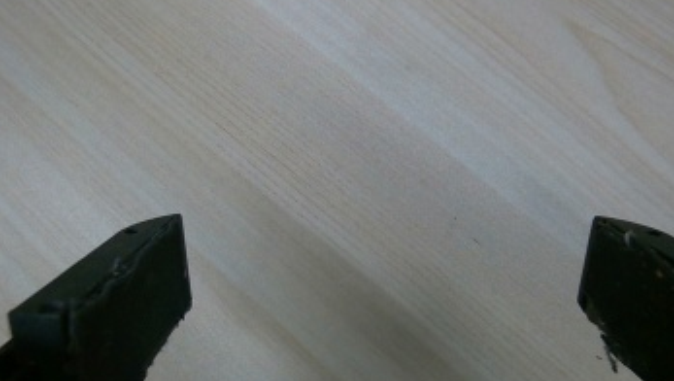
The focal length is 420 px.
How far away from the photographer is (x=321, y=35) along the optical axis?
0.520ft

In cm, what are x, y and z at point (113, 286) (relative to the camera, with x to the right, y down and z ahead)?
(-3.6, 1.6, 6.8)

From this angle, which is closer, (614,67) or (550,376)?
(550,376)

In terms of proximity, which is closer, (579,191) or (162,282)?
(162,282)

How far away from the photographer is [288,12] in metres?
0.161

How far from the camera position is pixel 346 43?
158 mm

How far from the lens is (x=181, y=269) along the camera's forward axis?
0.090 metres

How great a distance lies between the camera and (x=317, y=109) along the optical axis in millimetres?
153

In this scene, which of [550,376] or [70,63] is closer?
[550,376]

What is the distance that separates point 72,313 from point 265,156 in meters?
0.095

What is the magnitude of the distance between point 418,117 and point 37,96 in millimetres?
138

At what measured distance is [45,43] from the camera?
0.159m

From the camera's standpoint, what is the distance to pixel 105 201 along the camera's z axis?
0.147 m

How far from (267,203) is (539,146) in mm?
98

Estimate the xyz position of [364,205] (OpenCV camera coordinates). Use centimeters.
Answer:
(1.0, 0.5, 14.5)

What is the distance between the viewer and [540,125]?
0.493 ft

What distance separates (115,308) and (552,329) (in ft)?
0.424

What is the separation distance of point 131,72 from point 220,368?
0.109 meters

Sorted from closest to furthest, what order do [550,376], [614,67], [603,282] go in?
[603,282], [550,376], [614,67]

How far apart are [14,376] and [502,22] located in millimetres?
172

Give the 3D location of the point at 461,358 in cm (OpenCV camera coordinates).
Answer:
(4.1, 5.5, 13.4)

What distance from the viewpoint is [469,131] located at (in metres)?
0.150

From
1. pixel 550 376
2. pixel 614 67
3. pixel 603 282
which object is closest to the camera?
pixel 603 282
